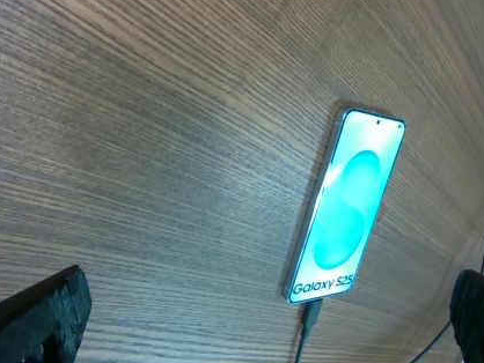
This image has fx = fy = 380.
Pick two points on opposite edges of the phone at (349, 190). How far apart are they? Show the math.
Real span ≈ 14.3 cm
Endpoints: (317, 297), (373, 114)
Apparent span = √((373 - 317)² + (297 - 114)²) = 191 px
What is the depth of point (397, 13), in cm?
24.8
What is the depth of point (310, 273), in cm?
27.0
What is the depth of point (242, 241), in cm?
22.9
